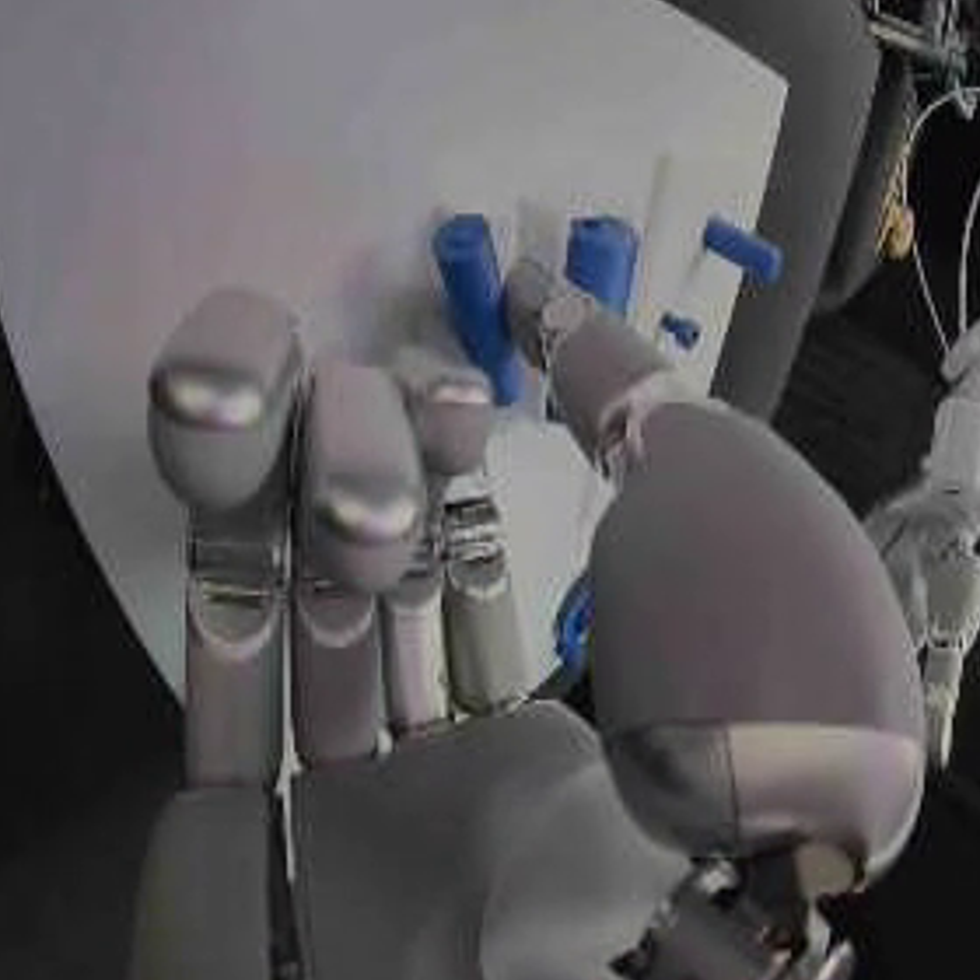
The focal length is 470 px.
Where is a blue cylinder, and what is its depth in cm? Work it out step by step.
Location: (600, 246)
Opposite edges: (569, 257), (634, 268)
Size in pixels = sqrt((634 - 569)^2 + (268 - 257)^2) = 66 px
Real size: about 2.0 cm
Depth = focal length * real size / size in pixels = 470 * 2.0 / 66 = 14.2 cm
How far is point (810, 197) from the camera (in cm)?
39.7
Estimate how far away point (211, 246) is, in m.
0.087
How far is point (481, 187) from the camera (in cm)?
13.2
